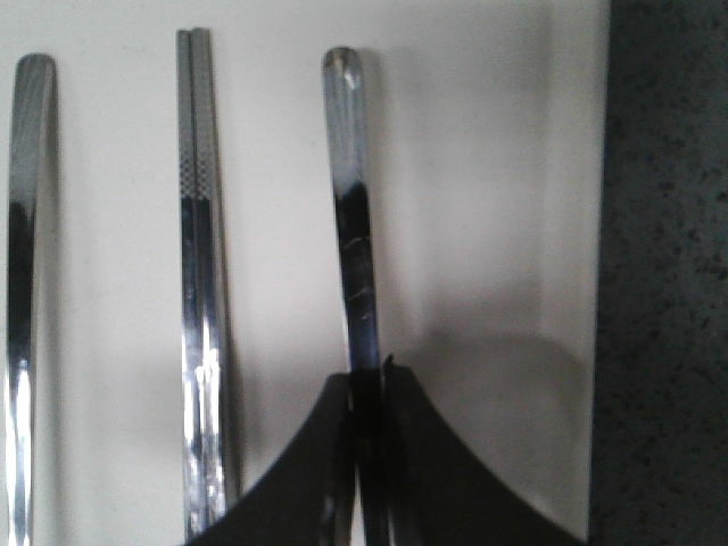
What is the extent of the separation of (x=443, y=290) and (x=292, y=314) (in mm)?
36

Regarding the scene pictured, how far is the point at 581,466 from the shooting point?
0.13 meters

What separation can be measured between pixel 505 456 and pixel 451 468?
5.7 centimetres

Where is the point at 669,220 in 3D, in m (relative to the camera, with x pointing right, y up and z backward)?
(0.068, 0.009, -0.124)

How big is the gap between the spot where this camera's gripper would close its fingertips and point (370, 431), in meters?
0.004

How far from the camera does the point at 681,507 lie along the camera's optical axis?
12.4cm

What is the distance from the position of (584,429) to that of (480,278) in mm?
41

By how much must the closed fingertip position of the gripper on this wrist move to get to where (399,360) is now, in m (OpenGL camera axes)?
(0.006, 0.008, -0.015)

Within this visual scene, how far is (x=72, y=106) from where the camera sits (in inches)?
5.60

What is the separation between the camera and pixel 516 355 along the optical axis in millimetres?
127

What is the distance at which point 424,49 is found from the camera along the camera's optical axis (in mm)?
130

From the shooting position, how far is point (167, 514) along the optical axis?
14.0 cm

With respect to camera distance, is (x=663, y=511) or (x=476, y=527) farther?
(x=663, y=511)

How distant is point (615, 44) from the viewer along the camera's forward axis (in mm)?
125

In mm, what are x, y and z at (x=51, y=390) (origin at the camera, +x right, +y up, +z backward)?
(-79, -33, -144)

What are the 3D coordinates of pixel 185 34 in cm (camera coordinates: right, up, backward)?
(-4.2, 5.5, -13.7)

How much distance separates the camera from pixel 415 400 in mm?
98

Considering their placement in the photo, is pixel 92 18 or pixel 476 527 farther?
pixel 92 18

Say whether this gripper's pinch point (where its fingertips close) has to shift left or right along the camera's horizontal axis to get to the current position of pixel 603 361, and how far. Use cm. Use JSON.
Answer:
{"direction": "right", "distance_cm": 5.1}

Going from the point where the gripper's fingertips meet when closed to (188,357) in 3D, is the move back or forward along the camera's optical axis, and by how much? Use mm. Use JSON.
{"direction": "forward", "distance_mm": 21}

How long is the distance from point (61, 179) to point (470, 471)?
123mm

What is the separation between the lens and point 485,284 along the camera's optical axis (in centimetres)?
12.8
